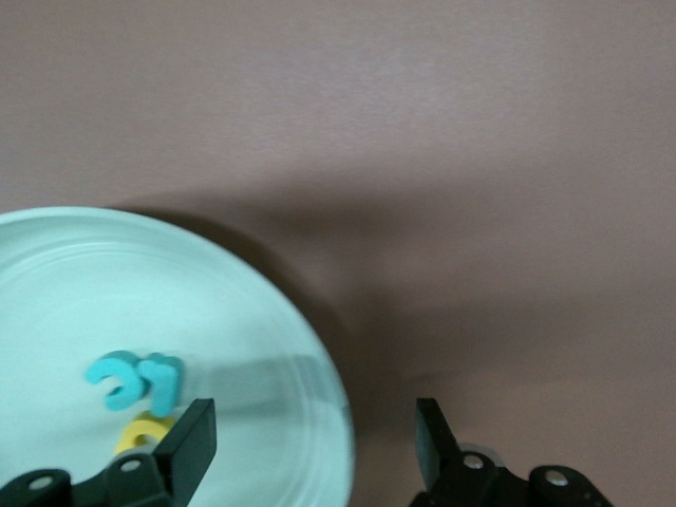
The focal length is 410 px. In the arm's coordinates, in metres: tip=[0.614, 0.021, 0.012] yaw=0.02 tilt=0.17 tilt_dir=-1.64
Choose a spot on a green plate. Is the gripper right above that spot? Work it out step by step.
Green plate: pixel (211, 307)
Where the gripper would land: (316, 407)
Gap right in the image: about -0.042 m
Gap up in the image: about 0.040 m
Image right, in the arm's axes = (cos(yaw), sin(yaw)) = (cos(0.02), sin(0.02)) = (1.000, 0.020)
Image up, in the arm's axes = (-sin(yaw), cos(yaw)) = (-0.020, 1.000)
Move = gap right * image right + gap up * image up = -0.042 * (1.000, 0.020) + 0.040 * (-0.020, 1.000) = (-0.043, 0.039) m
Target = tip + move = (0.614, 0.021) + (-0.043, 0.039) = (0.571, 0.060) m
Distance to move = sqrt((-0.043)^2 + 0.039^2) = 0.058 m
Lined up (within 0.02 m)? 0.058 >= 0.02, so no
